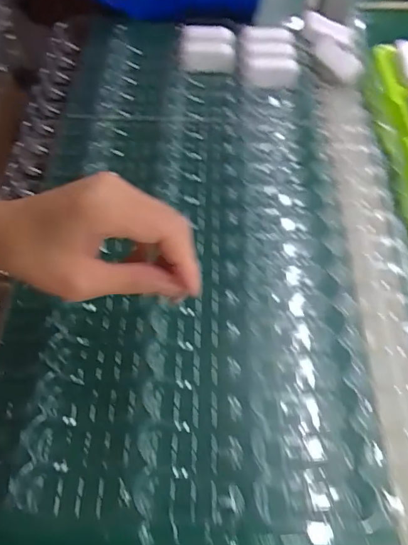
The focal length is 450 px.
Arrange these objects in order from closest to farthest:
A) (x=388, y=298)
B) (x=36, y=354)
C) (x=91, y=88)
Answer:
1. (x=36, y=354)
2. (x=388, y=298)
3. (x=91, y=88)

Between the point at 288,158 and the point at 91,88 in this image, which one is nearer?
the point at 288,158

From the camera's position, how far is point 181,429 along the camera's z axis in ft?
1.039

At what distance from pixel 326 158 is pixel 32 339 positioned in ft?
1.111

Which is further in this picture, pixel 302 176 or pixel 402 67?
pixel 402 67

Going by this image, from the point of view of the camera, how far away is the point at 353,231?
0.428 m

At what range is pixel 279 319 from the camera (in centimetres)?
37.4

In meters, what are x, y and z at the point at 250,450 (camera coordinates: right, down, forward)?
(0.032, 0.127, 0.315)

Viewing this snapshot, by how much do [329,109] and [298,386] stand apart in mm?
335

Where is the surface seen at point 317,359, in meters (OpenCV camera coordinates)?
(0.088, 0.070, 0.355)

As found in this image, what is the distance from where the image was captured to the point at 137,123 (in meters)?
0.510

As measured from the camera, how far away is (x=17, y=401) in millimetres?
325

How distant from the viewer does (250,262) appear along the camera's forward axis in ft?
1.315

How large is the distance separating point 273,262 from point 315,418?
13.9 centimetres

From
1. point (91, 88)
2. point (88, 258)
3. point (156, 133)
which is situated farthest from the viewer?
point (91, 88)

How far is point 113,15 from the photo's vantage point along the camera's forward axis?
0.598m

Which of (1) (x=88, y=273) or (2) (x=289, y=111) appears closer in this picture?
(1) (x=88, y=273)

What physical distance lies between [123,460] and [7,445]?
8.2 cm

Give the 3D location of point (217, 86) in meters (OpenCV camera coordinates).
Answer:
(0.014, -0.218, 0.548)

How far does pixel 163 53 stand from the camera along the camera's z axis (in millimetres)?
572

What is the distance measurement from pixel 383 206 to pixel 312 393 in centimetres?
20.7

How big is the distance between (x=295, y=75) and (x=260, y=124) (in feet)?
0.283

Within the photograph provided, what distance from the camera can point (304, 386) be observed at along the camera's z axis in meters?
0.341
